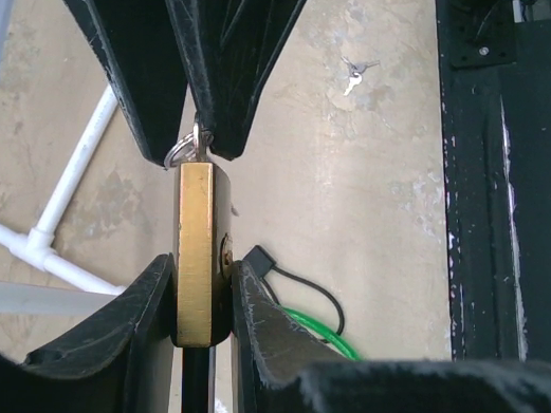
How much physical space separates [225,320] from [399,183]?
18.21 inches

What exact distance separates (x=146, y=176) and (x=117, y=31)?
48.4 cm

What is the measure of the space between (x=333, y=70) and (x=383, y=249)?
0.788ft

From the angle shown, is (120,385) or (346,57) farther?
(346,57)

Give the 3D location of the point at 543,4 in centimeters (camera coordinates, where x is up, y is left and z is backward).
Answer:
(23.3, -30.6, -54.7)

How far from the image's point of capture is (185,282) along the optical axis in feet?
0.350

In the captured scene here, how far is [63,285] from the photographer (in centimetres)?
61.2

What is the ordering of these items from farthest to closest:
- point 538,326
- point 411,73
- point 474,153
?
point 411,73 → point 474,153 → point 538,326

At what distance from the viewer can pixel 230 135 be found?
0.151 meters

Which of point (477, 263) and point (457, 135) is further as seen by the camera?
point (457, 135)

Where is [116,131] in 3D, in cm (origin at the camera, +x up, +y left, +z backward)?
(11.1, 23.6, -65.2)

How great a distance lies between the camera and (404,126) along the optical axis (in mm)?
561

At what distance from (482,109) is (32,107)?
656 mm

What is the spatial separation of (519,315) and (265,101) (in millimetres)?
379

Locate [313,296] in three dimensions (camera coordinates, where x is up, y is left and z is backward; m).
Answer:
(-0.104, -0.042, -0.537)

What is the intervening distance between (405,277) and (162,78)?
1.362 ft

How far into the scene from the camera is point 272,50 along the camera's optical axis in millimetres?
163

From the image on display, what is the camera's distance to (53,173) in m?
0.662

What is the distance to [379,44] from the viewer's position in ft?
1.941

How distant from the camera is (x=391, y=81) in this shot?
0.577m

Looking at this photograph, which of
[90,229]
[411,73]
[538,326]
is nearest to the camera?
[538,326]

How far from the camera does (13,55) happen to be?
0.740m

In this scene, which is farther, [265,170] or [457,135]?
[265,170]
